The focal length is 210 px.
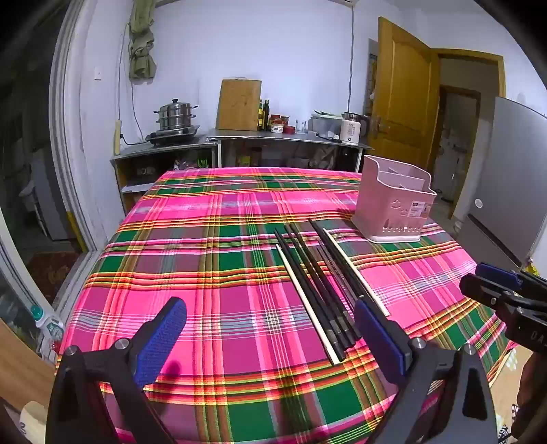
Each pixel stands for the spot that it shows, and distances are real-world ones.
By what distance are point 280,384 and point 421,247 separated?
37.1cm

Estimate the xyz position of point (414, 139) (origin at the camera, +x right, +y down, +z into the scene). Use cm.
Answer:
(131.6, -91.4, 144.4)

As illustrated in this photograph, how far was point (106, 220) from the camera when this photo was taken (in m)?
1.065

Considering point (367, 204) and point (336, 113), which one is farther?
point (336, 113)

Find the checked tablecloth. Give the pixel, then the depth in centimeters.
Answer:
(212, 260), 29.1 centimeters

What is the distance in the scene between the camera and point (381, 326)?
77 millimetres

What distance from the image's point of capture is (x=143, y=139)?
138.1 centimetres

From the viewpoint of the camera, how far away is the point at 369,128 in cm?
136.5

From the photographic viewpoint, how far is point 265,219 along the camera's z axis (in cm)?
39.1

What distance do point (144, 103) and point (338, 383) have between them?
197.7cm

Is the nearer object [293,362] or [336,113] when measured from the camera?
[293,362]

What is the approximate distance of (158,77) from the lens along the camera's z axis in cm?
112.6

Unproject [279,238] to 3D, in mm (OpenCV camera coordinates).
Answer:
(14, -1, 344)

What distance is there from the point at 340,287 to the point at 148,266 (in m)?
0.271

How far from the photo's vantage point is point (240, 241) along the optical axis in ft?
1.091

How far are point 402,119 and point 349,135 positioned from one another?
2.095 ft

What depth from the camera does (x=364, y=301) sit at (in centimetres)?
9.8

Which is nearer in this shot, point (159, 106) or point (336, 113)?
point (159, 106)
